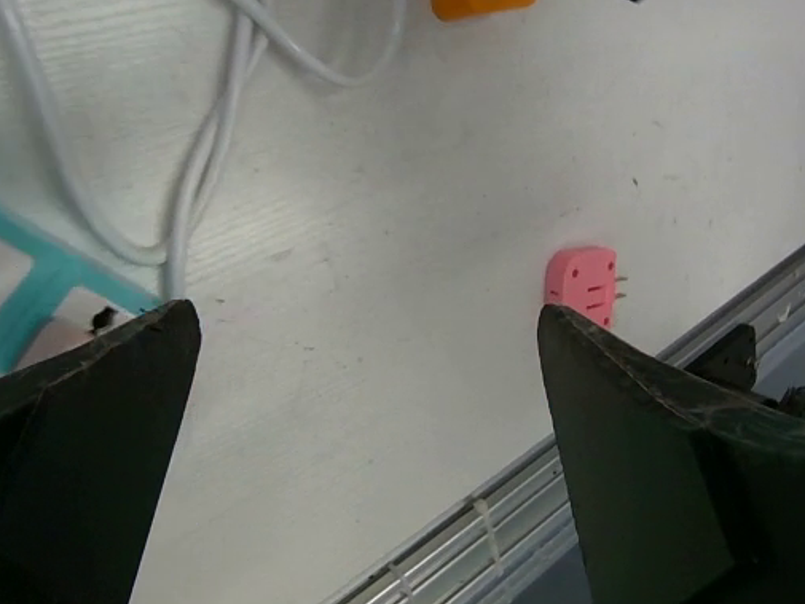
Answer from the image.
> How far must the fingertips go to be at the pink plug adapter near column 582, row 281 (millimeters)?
301 millimeters.
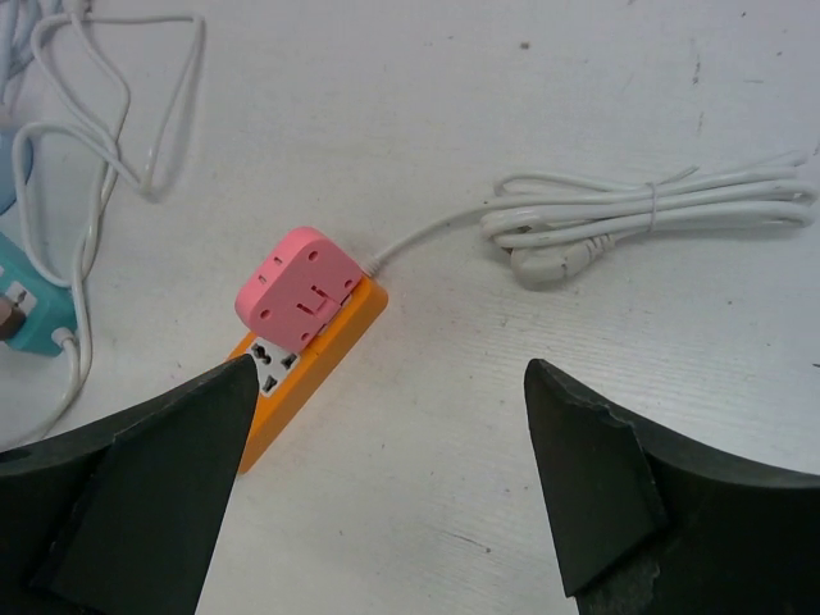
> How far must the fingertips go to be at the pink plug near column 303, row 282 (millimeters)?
139 millimeters.
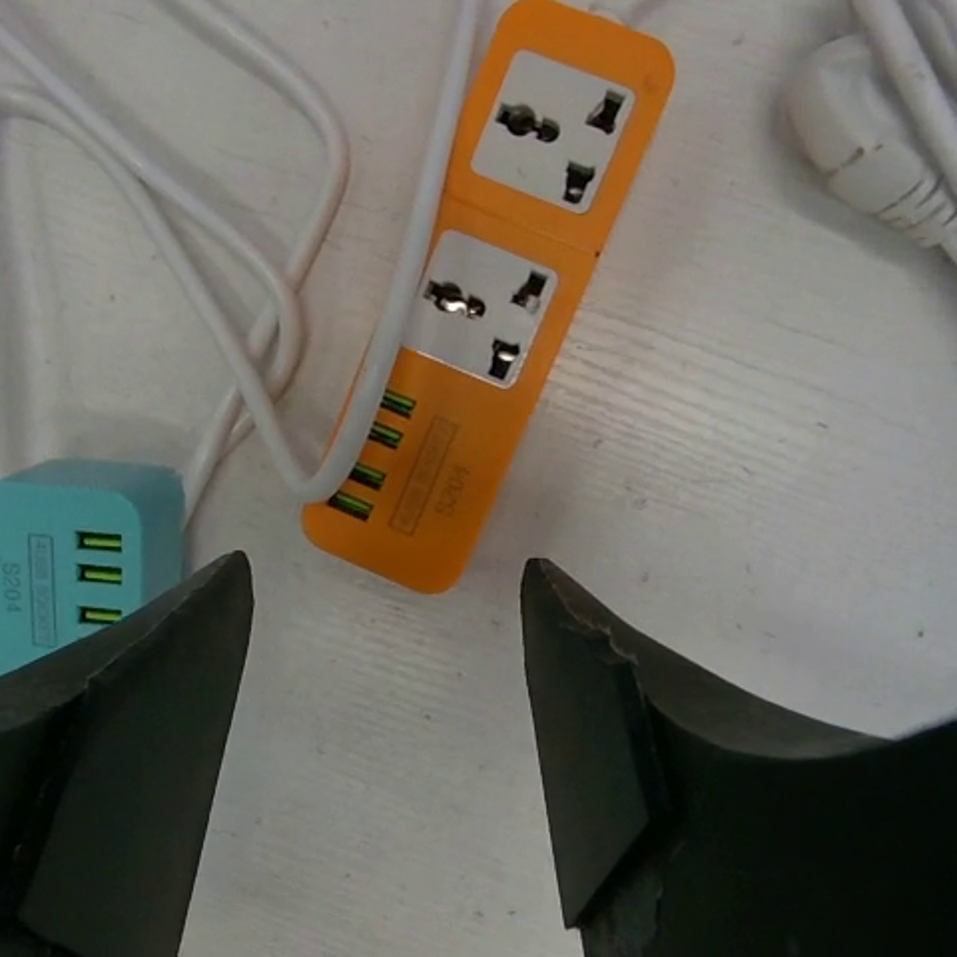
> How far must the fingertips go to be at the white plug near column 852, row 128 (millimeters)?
163 millimeters.
